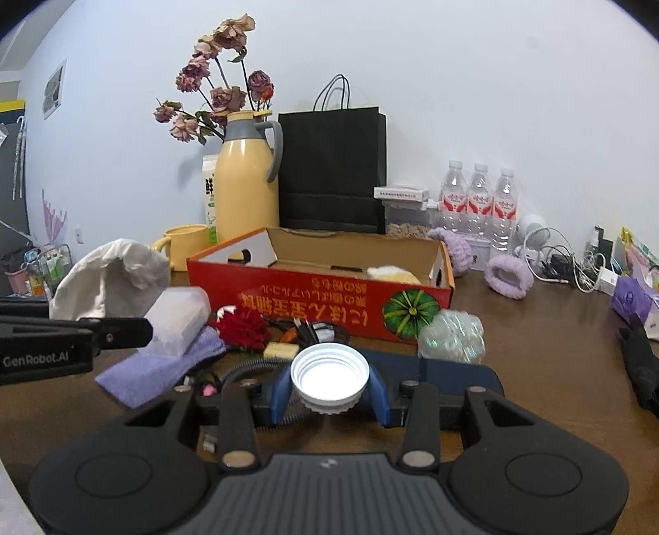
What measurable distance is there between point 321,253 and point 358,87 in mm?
465

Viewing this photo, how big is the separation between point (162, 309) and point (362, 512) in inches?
12.63

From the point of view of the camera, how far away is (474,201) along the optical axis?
61.8cm

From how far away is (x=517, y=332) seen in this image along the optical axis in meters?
0.351

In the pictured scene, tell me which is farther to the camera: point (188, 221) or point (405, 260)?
point (188, 221)

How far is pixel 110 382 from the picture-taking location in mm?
229

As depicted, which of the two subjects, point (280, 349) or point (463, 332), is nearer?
point (463, 332)

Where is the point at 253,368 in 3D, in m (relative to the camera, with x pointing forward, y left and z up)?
(0.268, 0.070, -0.065)

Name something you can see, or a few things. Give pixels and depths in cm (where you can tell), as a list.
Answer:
- plain white wall (453, 82): 56.1 cm
- small storage rack (45, 268)
- brown wooden counter (536, 350): 30.7 cm
- red cardboard box (321, 296): 33.3 cm
- white cap (329, 377): 13.9 cm

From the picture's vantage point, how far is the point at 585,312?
0.403m

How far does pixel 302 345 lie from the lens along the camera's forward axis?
0.306 meters

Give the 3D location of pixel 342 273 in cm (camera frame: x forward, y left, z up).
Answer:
(54.4, -2.2, 4.2)

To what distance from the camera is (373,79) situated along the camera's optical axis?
0.621m

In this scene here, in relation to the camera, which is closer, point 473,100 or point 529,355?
point 529,355

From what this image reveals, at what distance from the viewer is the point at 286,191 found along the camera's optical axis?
2.315 ft

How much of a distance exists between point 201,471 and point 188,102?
1114 millimetres

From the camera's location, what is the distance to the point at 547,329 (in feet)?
1.165

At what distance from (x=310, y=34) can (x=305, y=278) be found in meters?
0.751
